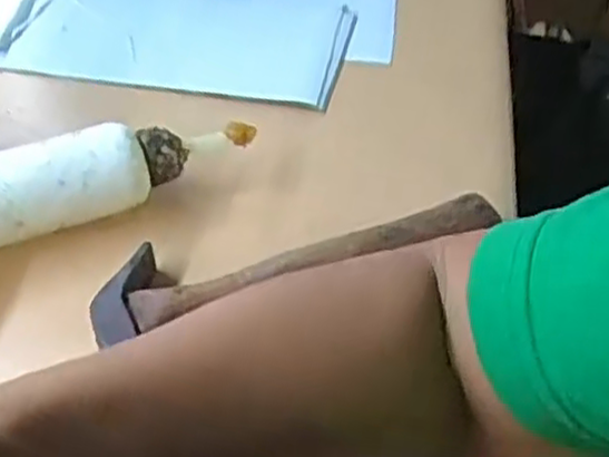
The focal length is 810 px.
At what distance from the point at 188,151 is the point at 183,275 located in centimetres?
6.5

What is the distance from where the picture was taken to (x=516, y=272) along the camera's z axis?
0.268m

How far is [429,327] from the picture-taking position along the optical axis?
0.906ft

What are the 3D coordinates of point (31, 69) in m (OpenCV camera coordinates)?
(-0.172, -0.100, 0.502)

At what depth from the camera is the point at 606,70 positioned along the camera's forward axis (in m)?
0.621

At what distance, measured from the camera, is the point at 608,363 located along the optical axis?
0.792 feet

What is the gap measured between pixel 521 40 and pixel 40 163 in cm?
40.2

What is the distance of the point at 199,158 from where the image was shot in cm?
43.0

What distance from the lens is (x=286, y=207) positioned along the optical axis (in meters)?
0.434

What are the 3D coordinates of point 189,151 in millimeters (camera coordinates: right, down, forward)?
(-60, -41, 421)

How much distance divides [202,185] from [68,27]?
0.169 m

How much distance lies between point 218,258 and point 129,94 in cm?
14.5

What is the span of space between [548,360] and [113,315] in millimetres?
191

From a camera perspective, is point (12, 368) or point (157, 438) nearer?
point (157, 438)

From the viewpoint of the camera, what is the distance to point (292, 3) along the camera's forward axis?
574 millimetres

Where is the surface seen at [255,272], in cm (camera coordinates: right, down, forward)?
(-2.3, 2.1, 37.7)

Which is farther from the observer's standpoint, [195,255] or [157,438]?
[195,255]

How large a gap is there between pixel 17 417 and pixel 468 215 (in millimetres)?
255

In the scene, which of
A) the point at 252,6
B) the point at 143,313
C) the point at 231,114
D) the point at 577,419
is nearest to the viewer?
the point at 577,419

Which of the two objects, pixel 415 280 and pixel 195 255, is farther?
pixel 195 255

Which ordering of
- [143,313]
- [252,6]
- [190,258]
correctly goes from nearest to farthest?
[143,313] < [190,258] < [252,6]

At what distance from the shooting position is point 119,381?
0.217 metres

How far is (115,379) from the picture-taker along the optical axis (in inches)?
8.52
